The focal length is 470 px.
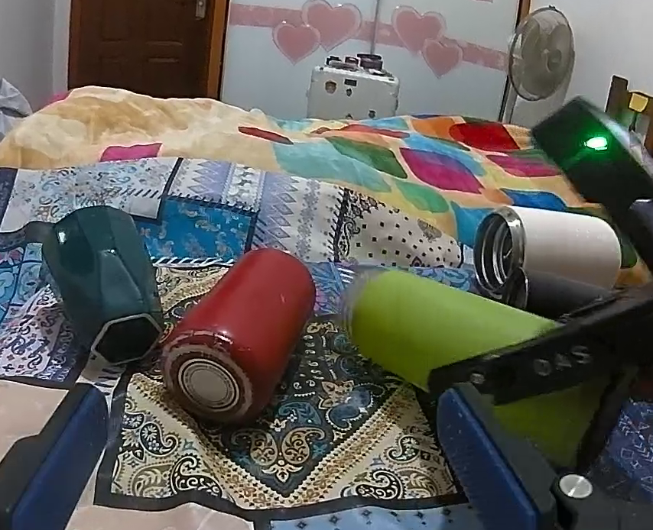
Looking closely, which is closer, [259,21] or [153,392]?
[153,392]

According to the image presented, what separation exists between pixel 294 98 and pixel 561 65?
4.124 feet

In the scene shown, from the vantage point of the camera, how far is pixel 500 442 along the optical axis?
0.288 ft

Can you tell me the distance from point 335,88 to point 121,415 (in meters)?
1.773

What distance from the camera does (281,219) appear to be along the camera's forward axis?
591 millimetres

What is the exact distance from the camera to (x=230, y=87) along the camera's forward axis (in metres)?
2.073

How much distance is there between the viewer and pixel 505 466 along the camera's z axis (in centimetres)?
8.2

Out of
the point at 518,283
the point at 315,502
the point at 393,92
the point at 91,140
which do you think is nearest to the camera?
the point at 315,502

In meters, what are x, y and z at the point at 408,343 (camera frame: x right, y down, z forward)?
(0.046, 0.043, 0.258)

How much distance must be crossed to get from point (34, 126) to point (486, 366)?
788 mm

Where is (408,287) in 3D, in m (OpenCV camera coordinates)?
(0.050, 0.013, 0.281)

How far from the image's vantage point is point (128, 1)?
7.377 feet

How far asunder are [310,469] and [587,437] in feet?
0.422

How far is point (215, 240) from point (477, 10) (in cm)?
217.1

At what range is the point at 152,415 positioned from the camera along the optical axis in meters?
0.217

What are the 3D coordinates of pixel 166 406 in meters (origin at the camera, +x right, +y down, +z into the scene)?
(-0.080, 0.073, 0.222)

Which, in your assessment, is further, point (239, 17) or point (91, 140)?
point (239, 17)

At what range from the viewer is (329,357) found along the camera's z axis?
0.992ft

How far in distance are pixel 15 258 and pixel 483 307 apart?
21.61 inches

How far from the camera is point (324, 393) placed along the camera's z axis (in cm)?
26.7

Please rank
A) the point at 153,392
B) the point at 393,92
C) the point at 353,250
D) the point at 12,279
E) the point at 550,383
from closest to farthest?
the point at 550,383, the point at 153,392, the point at 12,279, the point at 353,250, the point at 393,92

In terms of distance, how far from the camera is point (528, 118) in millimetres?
2133

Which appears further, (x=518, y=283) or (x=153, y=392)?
(x=518, y=283)
